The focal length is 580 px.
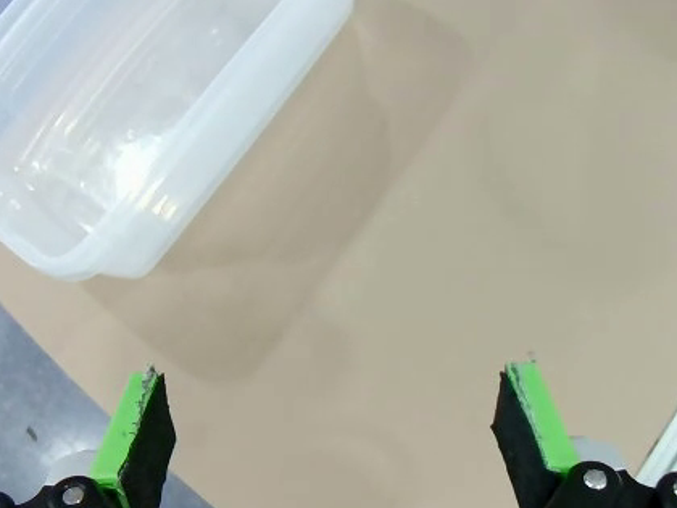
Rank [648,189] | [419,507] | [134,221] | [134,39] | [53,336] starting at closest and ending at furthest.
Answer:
[134,221] < [419,507] < [648,189] < [53,336] < [134,39]

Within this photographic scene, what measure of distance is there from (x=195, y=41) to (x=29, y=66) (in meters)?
0.142

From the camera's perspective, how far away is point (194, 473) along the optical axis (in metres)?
0.394

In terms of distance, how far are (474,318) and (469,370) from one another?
0.036m

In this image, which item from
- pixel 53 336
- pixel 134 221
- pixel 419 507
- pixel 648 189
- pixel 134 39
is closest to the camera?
pixel 134 221

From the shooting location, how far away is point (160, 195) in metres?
0.356

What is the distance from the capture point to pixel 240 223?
43.5 centimetres

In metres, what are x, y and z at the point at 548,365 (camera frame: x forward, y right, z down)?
(0.384, 0.147, 0.077)

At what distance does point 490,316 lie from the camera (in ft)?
1.301

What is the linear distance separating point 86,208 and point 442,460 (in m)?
0.331

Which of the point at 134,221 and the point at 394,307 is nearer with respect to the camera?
the point at 134,221

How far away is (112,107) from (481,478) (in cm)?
40.9

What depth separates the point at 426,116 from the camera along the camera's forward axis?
0.437 metres

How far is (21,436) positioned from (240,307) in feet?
4.150

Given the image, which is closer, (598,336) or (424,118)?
(598,336)

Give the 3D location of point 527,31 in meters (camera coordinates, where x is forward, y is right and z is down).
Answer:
(0.445, 0.157, -0.186)

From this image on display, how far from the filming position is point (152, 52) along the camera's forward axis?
1.523ft

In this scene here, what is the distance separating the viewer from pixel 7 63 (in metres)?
0.397

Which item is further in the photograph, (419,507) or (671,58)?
(671,58)

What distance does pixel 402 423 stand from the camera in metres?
0.387

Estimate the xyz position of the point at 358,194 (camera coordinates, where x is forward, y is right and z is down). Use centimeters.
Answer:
(42.9, 1.5, -4.4)

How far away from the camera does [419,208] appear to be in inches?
16.56

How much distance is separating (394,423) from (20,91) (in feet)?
1.291
